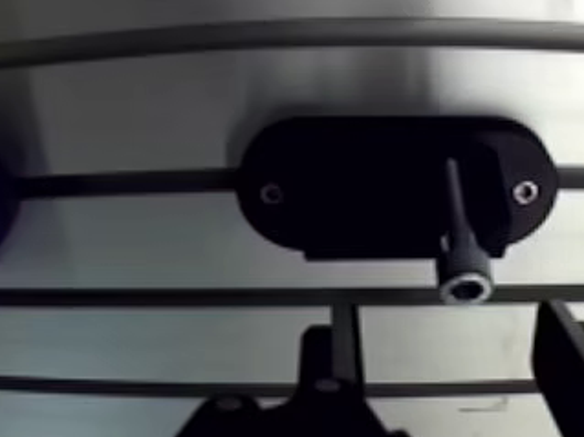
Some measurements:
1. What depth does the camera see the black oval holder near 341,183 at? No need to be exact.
The depth is 22 cm.
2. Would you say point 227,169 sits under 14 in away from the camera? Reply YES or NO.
YES
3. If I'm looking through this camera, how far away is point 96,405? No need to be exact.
30 cm from the camera.
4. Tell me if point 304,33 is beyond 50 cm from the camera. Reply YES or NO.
NO
